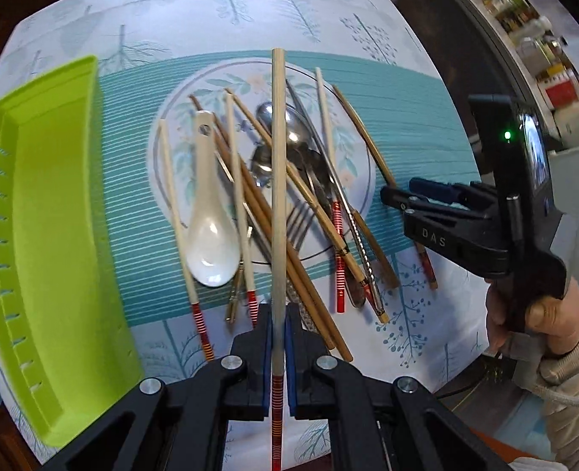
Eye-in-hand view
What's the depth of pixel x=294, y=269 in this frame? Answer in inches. 7.7 inches, roughly.
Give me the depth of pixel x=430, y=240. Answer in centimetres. Estimated at 15.3 centimetres.
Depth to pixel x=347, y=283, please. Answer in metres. Somewhere near 0.217 metres.
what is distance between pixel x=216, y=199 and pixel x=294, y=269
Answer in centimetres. approx 7.8 centimetres
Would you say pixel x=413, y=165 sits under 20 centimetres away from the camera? No.
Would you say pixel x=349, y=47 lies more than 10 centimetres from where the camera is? Yes.
